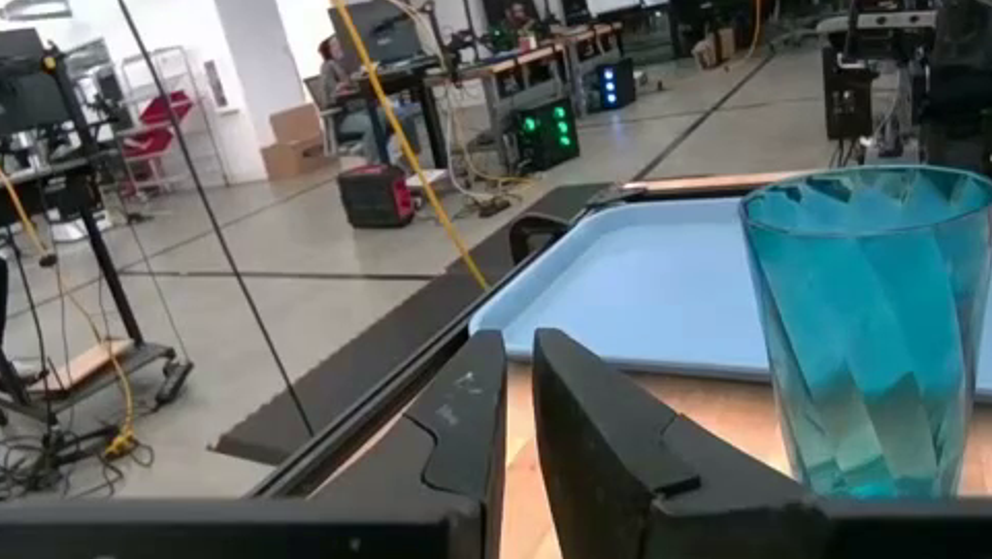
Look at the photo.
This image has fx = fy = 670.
- Relative to the gripper, how far over to the left or right is the cup located at (865, 331)?
- Right by 12.6 cm
- How far to go forward till I'm level with the cup located at (865, 331)?
- ~10.4 cm
